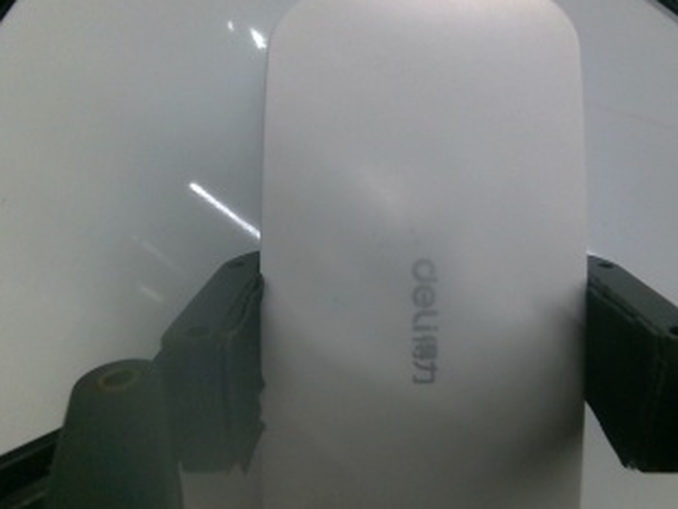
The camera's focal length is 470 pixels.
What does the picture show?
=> It shows a close-up of a smooth whitish object marked "deli" between two dark gripper fingers, over a glossy white surface.
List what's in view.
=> Pale deli-branded object, dark gripper jaws, shiny white surface
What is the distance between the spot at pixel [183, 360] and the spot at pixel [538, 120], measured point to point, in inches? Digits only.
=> 2.9
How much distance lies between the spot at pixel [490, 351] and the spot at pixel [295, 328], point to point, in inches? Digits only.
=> 1.4
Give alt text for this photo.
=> A pale, rounded rectangular object with a deli logo sits between dark gripper jaws.
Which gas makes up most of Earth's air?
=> Nitrogen
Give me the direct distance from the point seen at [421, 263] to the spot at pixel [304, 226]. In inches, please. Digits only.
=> 0.9
